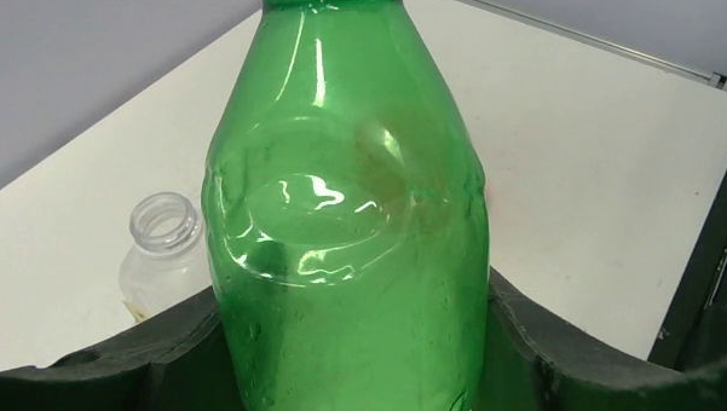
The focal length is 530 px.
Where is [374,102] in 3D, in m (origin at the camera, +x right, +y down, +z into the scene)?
(0.002, -0.017, 0.085)

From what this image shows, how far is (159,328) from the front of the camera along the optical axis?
0.091 m

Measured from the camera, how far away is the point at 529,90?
0.683 metres

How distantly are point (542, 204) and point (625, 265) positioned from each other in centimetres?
10.6

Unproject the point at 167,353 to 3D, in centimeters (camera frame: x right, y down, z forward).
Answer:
(-2.7, 2.1, 7.5)

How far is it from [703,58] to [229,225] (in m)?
0.839

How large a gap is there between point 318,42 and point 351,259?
0.035m

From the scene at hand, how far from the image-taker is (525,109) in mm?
660

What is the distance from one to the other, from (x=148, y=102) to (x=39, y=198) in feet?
0.604

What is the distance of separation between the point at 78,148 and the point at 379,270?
700mm

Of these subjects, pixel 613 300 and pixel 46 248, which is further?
pixel 46 248

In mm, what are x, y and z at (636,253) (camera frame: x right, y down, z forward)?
(282, 49, 522)

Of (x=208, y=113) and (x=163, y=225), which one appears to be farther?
(x=208, y=113)

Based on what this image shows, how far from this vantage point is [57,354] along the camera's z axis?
1.659 feet

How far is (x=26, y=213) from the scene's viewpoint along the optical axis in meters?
0.616

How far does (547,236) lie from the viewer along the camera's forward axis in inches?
21.37

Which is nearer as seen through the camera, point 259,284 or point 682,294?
point 259,284

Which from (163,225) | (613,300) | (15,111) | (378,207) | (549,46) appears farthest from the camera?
(549,46)

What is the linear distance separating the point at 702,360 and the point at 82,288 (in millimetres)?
601

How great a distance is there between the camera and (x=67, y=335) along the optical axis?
51.8cm

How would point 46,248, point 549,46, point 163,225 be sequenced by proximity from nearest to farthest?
point 163,225, point 46,248, point 549,46

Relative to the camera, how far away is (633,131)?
62.4 cm

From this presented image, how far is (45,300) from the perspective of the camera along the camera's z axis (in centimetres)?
54.4
